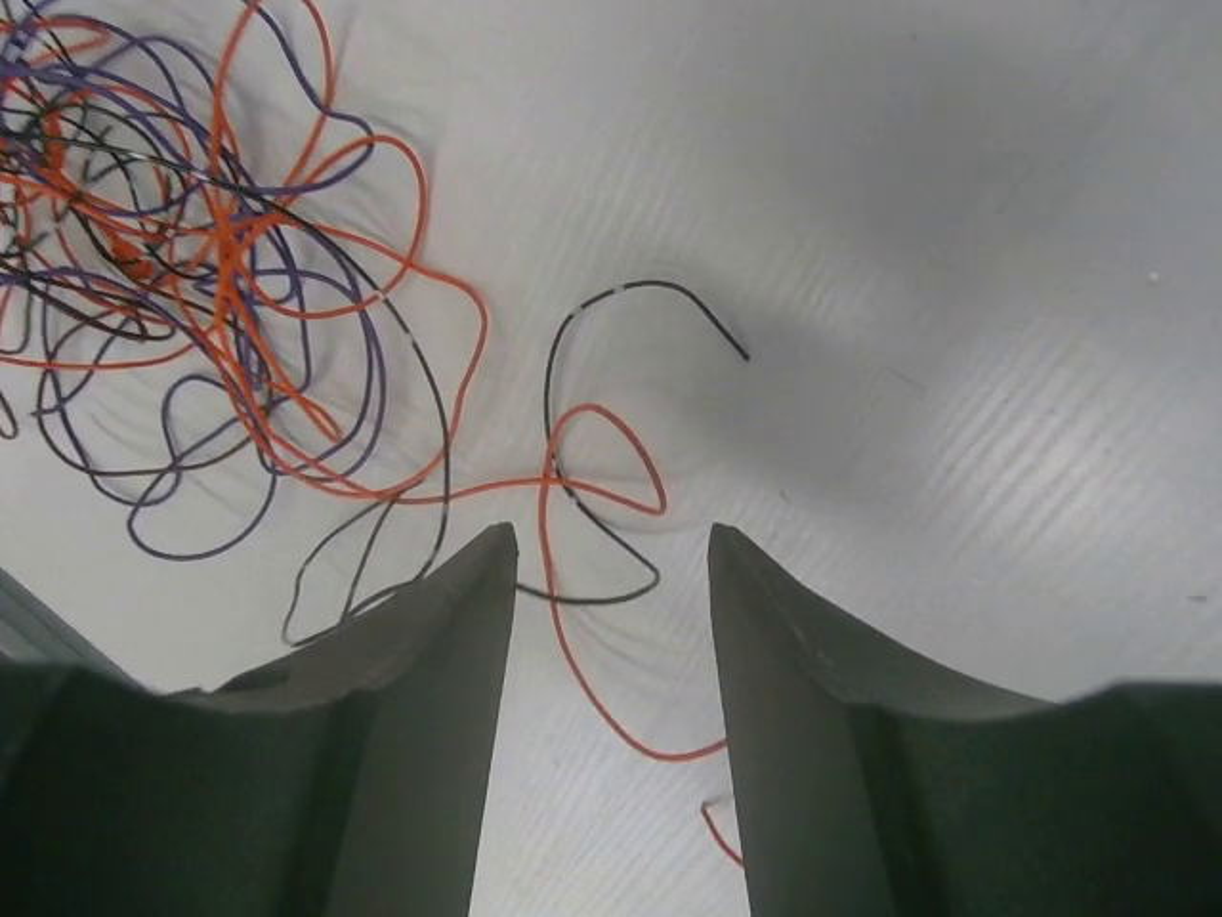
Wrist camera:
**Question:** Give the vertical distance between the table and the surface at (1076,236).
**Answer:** 0.0 cm

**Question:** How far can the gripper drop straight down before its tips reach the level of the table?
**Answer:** 6.6 cm

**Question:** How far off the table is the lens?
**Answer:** 19.9 cm

